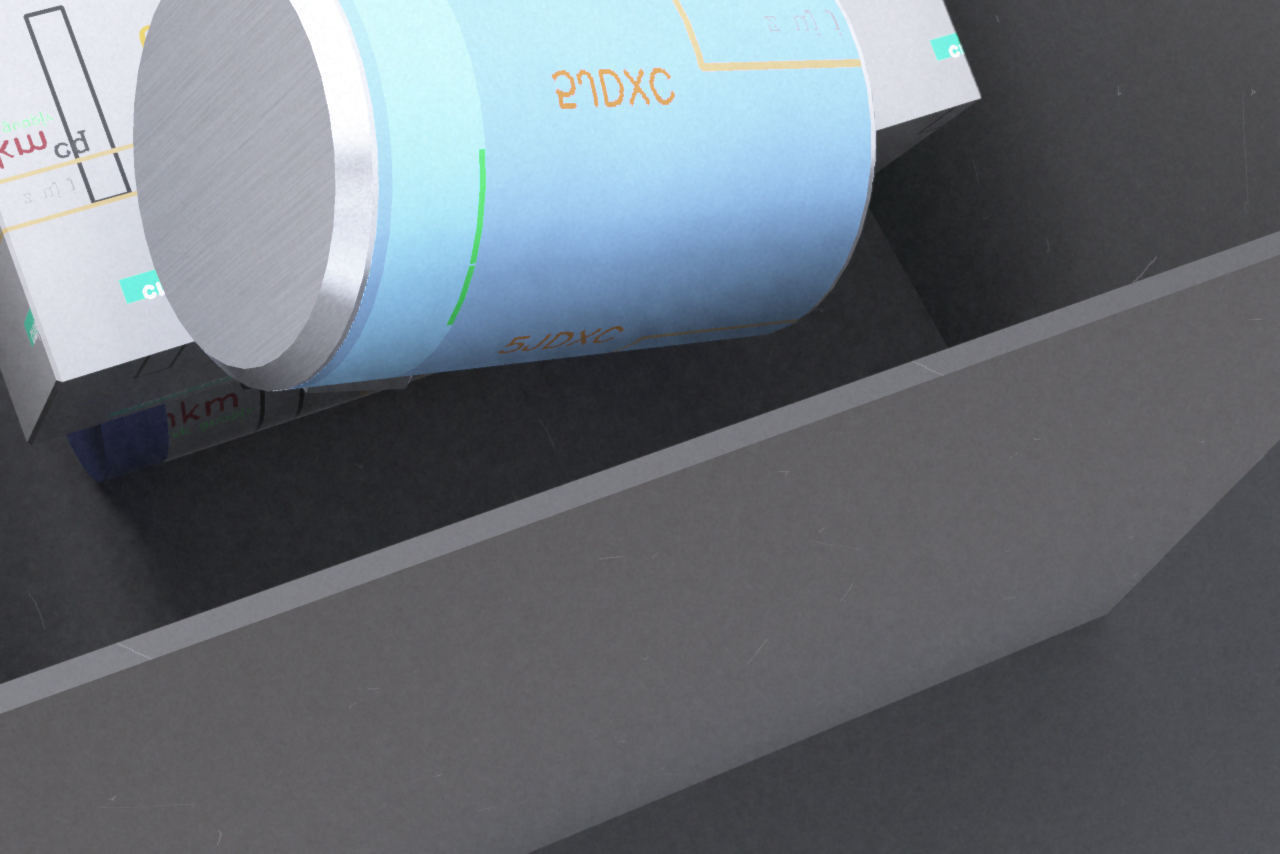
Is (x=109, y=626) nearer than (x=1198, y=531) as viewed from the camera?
Yes

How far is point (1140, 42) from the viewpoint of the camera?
53.6 centimetres

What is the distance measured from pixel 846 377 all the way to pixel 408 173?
0.958 ft

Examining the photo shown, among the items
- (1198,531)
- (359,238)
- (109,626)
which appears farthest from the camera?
(1198,531)

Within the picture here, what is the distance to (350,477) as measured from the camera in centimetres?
60.1

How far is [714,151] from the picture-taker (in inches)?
15.86

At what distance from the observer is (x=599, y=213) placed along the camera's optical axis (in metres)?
0.391

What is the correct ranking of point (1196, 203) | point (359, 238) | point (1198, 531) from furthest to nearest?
point (1198, 531) → point (1196, 203) → point (359, 238)

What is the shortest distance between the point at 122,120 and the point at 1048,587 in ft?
0.793

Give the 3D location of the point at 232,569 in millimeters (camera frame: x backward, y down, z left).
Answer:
(-584, 34, 97)

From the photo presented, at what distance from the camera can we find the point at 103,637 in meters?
0.570

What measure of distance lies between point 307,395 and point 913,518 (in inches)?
6.67

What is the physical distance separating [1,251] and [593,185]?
0.425 feet

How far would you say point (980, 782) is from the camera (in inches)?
23.75

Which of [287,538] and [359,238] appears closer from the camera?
[359,238]

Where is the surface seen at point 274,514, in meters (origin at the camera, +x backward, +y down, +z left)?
(-0.593, 0.021, 0.088)

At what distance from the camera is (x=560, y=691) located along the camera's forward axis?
457 mm

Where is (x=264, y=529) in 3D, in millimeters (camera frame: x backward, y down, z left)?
(-591, 25, 90)

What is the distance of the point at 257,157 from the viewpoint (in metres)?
0.382

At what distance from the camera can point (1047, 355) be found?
40.7 centimetres

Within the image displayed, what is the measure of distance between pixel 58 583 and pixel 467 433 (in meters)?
0.107

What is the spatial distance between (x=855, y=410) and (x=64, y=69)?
0.170 m

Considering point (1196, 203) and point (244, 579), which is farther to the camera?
point (244, 579)
